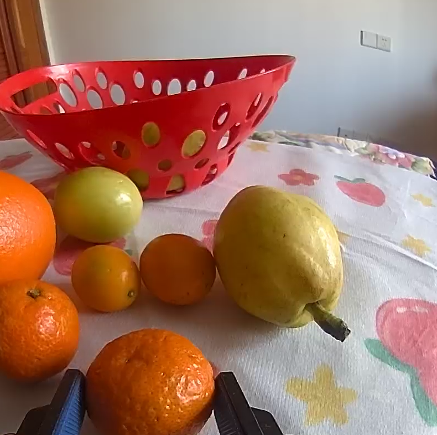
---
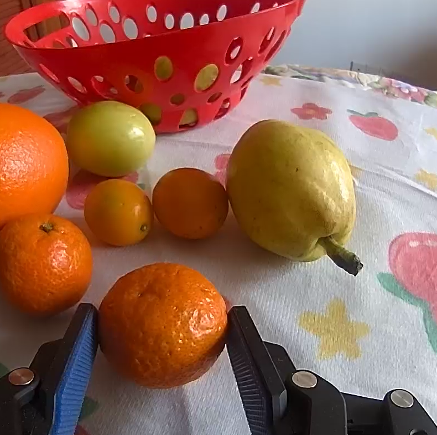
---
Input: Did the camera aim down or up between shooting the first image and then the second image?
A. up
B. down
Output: B
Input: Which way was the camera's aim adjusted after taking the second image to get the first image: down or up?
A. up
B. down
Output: A
